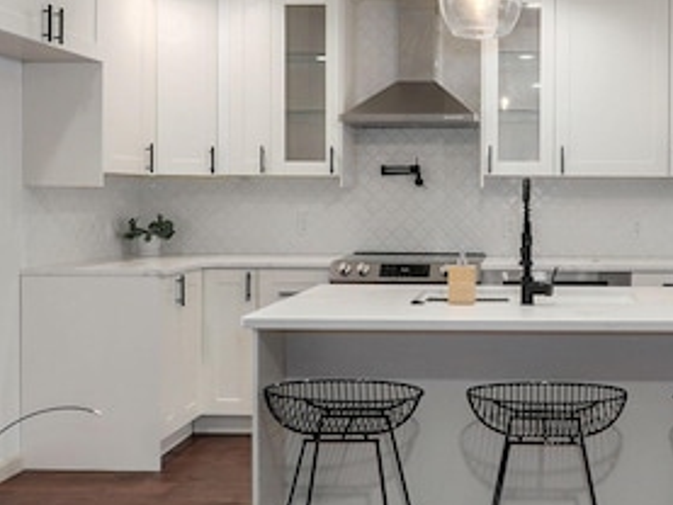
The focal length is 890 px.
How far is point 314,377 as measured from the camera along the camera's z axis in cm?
288

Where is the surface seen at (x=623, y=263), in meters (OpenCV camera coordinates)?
(1.52, 0.06, 4.56)

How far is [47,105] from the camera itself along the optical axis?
4.43 meters

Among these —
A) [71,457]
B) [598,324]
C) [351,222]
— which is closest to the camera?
[598,324]

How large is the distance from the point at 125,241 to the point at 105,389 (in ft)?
3.83

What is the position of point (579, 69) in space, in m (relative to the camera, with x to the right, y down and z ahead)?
(1.30, -0.99, 4.61)

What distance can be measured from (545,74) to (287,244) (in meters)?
1.81

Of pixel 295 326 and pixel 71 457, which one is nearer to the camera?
pixel 295 326

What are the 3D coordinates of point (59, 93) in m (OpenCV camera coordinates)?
(-1.26, -0.75, 4.44)

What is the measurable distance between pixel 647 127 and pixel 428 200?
1337 mm

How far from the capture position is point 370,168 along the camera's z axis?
17.2 ft

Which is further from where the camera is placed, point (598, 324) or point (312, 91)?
point (312, 91)

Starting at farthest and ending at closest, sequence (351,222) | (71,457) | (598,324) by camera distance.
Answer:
(351,222) → (71,457) → (598,324)

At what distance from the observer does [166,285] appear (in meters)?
4.41

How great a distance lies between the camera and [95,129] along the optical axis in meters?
4.42

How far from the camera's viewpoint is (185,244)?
18.0 feet

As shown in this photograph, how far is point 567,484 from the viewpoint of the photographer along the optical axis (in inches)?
107

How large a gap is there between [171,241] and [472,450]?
3117mm

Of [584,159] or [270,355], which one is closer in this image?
[270,355]

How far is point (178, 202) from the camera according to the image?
549 centimetres

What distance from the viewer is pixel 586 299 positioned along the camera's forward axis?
9.34ft

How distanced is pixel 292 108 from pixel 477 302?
7.98ft

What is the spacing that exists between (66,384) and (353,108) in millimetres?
2018
